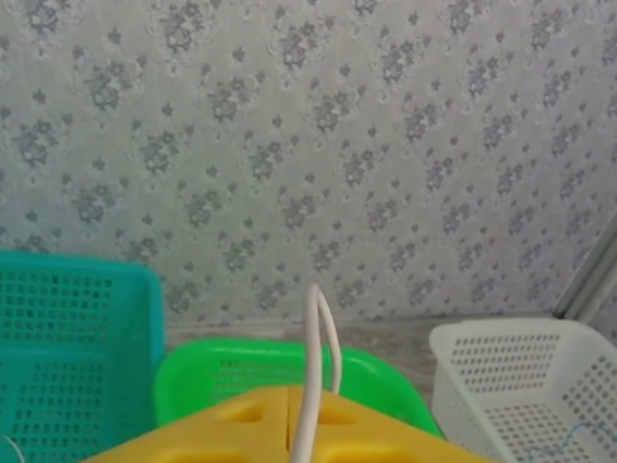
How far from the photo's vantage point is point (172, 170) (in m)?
0.60

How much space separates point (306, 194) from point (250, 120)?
0.401 feet

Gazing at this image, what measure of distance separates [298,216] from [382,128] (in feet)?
0.46

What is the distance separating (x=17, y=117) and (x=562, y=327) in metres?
0.67

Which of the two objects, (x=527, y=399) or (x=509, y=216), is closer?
(x=527, y=399)

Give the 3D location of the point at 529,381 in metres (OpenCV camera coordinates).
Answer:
(0.280, 0.190, 0.772)

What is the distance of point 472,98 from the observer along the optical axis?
26.87 inches

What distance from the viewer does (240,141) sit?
0.61m

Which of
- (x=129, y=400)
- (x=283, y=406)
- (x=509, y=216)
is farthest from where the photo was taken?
(x=509, y=216)

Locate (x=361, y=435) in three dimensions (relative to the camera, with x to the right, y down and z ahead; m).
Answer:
(0.006, 0.025, 0.075)

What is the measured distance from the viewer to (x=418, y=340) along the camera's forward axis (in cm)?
83.0

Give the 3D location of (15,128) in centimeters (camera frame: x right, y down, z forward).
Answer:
(-26.6, -9.4, 51.4)

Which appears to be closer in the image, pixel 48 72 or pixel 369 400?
pixel 48 72

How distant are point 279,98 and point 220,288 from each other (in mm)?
253

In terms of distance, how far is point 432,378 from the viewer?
0.77m

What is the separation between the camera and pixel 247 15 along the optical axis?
53.0 cm

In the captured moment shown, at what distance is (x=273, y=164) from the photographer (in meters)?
0.64

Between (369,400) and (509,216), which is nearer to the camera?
(369,400)

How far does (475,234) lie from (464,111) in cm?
20.5

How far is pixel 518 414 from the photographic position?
0.75 m

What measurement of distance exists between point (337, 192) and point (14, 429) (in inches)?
16.28

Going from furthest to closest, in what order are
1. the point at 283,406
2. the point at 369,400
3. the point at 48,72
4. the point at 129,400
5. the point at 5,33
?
the point at 369,400, the point at 129,400, the point at 48,72, the point at 5,33, the point at 283,406

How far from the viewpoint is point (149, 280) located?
1.984ft
